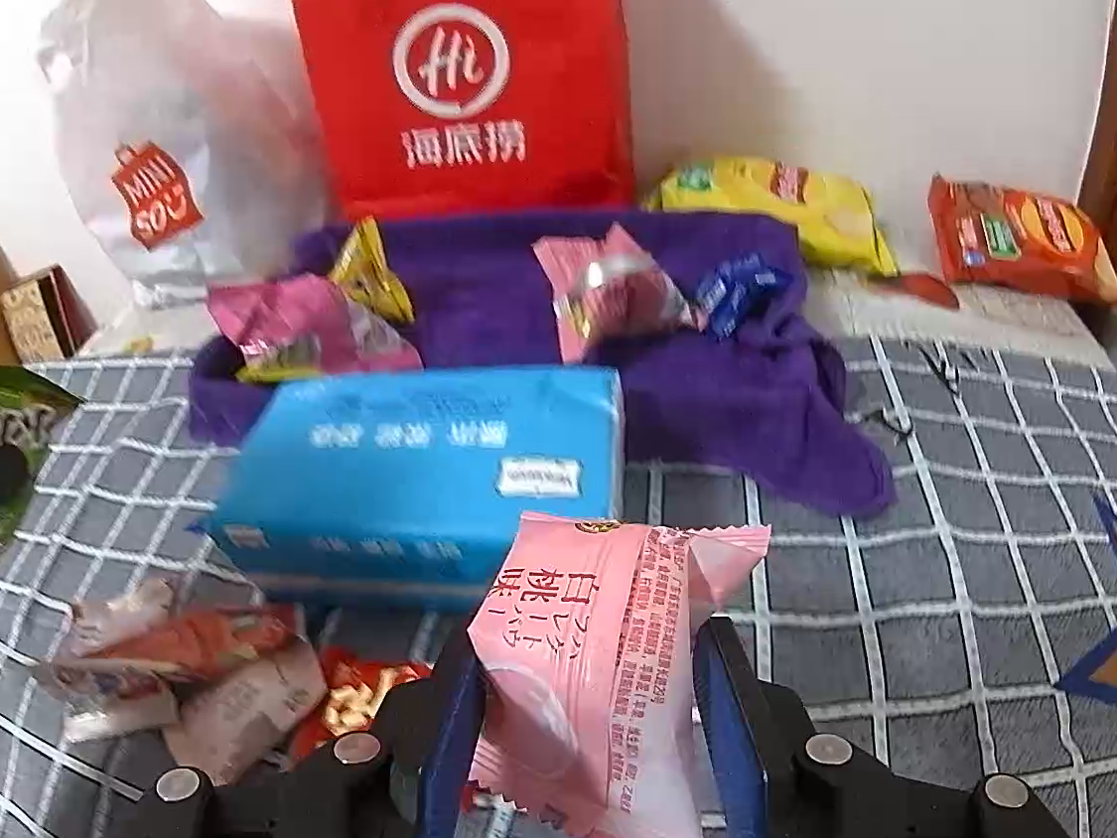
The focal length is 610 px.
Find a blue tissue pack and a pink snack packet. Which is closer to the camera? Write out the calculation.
Blue tissue pack: at (368, 488), depth ≈ 20.2 cm
Pink snack packet: at (589, 619), depth ≈ 10.0 cm
Comparison: 10.0 < 20.2
Answer: pink snack packet
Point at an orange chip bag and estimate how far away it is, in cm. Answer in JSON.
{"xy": [1014, 238], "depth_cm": 38.3}
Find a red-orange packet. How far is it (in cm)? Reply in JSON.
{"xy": [357, 686], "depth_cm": 18.7}
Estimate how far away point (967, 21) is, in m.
0.336
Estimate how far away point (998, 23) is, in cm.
32.7
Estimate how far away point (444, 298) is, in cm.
38.9
